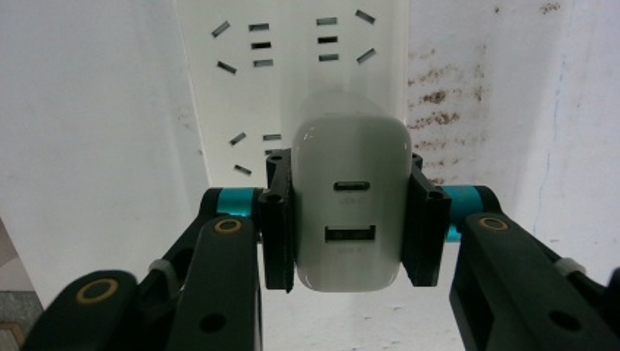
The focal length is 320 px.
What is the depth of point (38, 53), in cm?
14.8
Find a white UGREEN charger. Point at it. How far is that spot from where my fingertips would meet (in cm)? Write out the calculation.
Where the fingertips would meet: at (334, 199), depth ≈ 11.2 cm
White UGREEN charger: at (351, 144), depth ≈ 8.7 cm
Forward = object depth - fingertip depth = 8.7 - 11.2 = -2.5 cm
Right of the fingertips ≈ 0.3 cm
Down from the fingertips ≈ -1.7 cm
Straight-line distance = √(forward² + right² + down²) = √((-2.5)² + 0.3² + (-1.7)²) = 3.0 cm
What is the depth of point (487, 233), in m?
0.071
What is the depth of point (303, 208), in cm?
9.3
